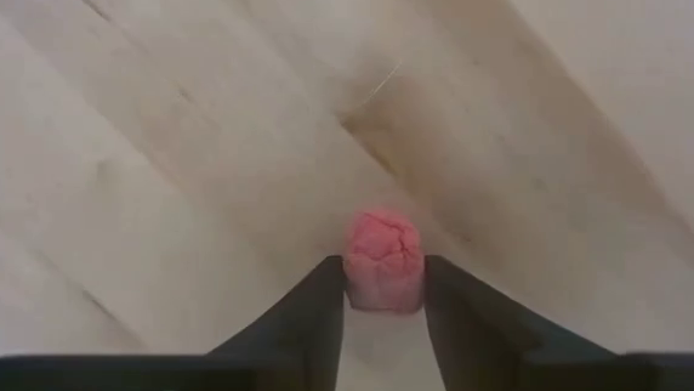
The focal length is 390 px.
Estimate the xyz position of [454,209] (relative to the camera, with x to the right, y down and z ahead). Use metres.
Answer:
(0.029, 0.004, 0.107)

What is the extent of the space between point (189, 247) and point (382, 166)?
0.201 feet

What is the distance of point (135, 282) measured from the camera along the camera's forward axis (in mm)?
120

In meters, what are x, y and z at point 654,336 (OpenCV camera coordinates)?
(0.086, 0.039, 0.107)

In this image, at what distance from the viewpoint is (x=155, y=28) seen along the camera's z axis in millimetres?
106

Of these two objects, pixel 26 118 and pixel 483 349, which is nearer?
pixel 483 349

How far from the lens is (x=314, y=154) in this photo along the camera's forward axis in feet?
0.354

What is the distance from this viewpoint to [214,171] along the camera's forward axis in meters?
0.112

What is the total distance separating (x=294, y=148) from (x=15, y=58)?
0.084 m

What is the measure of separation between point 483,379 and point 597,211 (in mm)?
61

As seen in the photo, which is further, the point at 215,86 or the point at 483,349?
the point at 215,86

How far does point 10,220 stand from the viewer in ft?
0.397

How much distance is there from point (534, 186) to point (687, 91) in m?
0.043

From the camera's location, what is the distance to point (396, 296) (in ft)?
0.322

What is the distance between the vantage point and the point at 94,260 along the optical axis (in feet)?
0.395

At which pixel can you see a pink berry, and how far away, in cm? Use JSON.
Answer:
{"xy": [384, 261], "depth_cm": 9.7}

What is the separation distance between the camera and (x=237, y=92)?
107 millimetres
